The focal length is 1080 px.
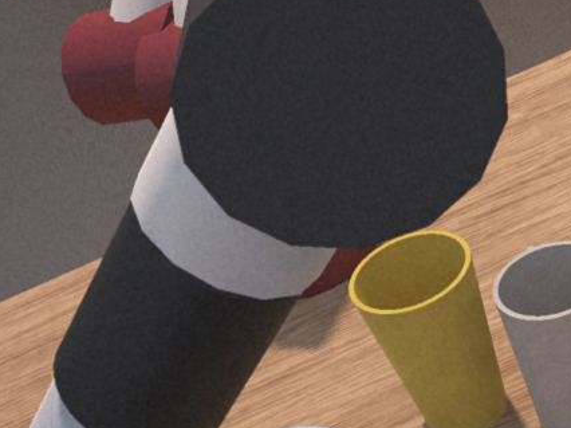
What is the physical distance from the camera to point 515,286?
2.034 feet

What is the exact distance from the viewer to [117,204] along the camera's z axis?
2672 millimetres

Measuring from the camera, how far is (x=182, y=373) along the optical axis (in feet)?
1.080

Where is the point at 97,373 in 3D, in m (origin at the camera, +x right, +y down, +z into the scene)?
(-0.057, 0.048, 0.339)

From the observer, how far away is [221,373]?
33.4 centimetres

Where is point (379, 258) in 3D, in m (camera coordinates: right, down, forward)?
(0.057, 0.027, 0.650)

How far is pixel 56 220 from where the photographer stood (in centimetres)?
272.8

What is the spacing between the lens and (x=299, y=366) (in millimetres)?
774

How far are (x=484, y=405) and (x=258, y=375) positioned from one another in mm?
199

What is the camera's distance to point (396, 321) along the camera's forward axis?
1.959ft

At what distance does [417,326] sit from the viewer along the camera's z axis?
1.959ft

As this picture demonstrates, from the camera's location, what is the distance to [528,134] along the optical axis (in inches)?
35.79

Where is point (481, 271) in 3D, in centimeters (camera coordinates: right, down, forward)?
(14.2, 4.2, 78.0)
